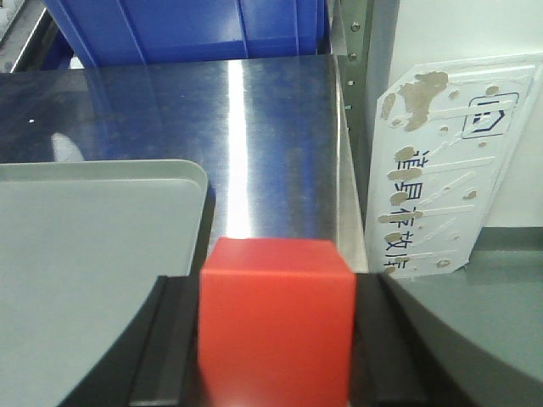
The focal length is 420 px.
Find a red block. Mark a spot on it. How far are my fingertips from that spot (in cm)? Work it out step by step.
Where the fingertips would meet: at (272, 296), depth ≈ 12.0 cm
Red block: at (277, 296), depth ≈ 8.6 cm
Ahead = object depth - fingertip depth = 8.6 - 12.0 = -3.4 cm
Right of the fingertips ≈ 0.1 cm
Down from the fingertips ≈ -0.9 cm
Total distance = sqrt(ahead^2 + right^2 + down^2) = sqrt((-3.4)^2 + 0.1^2 + (-0.9)^2) = 3.5 cm
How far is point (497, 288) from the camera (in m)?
1.14
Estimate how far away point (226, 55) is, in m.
0.55
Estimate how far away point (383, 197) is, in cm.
96.2
